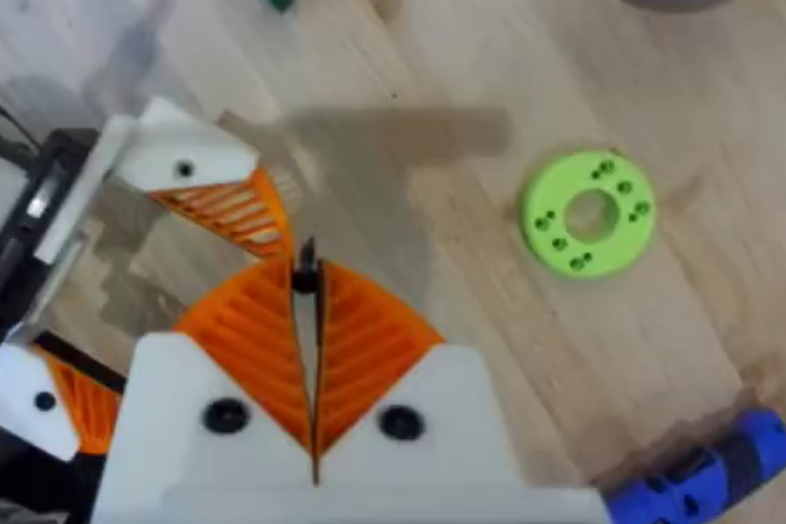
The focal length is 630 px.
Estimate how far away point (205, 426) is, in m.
0.14
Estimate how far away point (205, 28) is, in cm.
43.5
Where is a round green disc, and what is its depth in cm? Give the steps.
Pixel: (586, 172)
Endpoints: (521, 214), (655, 214)
Size in the image = 655 − 521 = 134 px
Actual size ≈ 9.1 cm
Distance from the camera = focal length × actual size ÷ size in the image = 630 × 9.1 ÷ 134 = 42.8 cm
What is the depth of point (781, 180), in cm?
44.9
